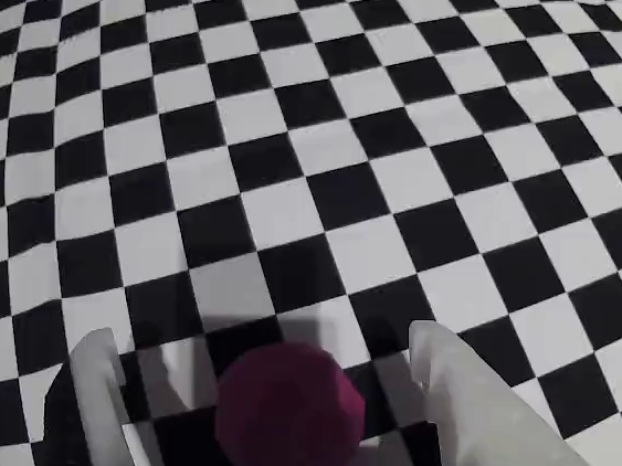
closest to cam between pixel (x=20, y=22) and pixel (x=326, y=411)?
pixel (x=326, y=411)
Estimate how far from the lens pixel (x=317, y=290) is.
16.6 centimetres
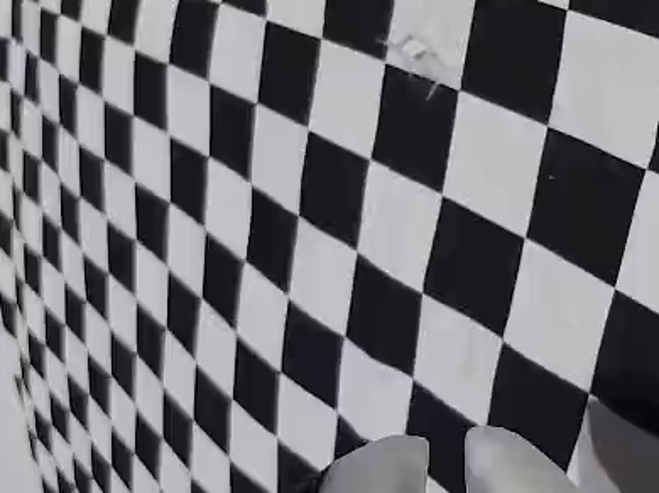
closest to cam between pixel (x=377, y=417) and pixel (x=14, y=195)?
pixel (x=377, y=417)
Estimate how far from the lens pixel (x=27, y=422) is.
41.5 centimetres
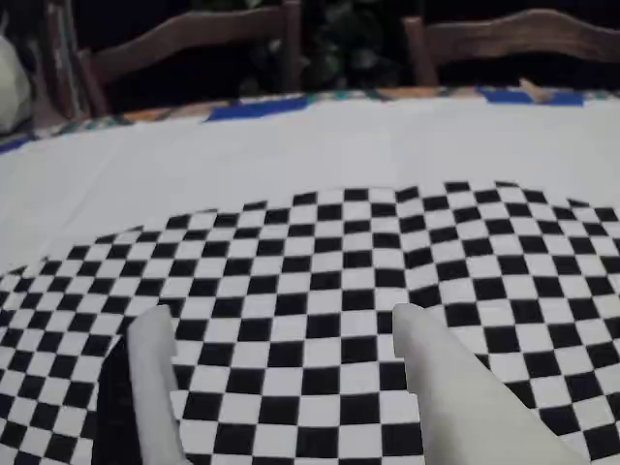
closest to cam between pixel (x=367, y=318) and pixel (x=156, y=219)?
pixel (x=367, y=318)
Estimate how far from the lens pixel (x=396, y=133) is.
51.5 centimetres
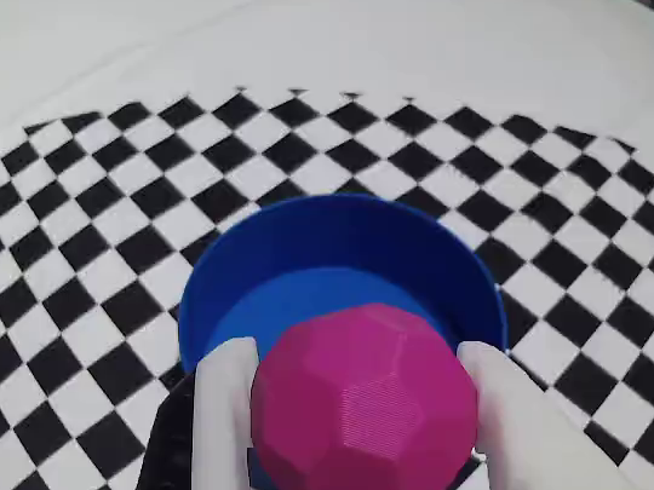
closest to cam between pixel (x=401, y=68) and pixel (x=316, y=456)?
pixel (x=316, y=456)
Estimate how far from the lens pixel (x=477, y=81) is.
33.9 centimetres
